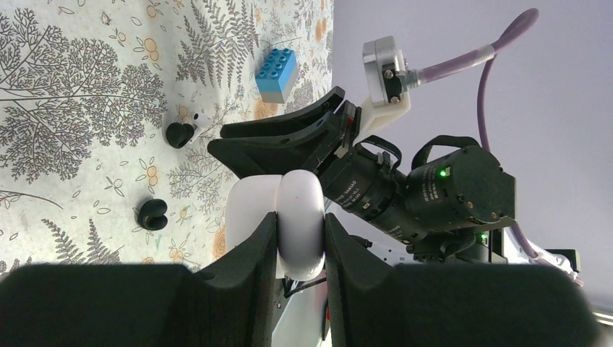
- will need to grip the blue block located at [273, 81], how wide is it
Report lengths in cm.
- approximately 4.6 cm
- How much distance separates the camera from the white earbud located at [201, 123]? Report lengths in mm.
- approximately 299 mm
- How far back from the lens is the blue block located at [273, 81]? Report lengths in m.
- approximately 0.383 m
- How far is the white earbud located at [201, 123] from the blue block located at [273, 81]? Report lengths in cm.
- approximately 12.3 cm
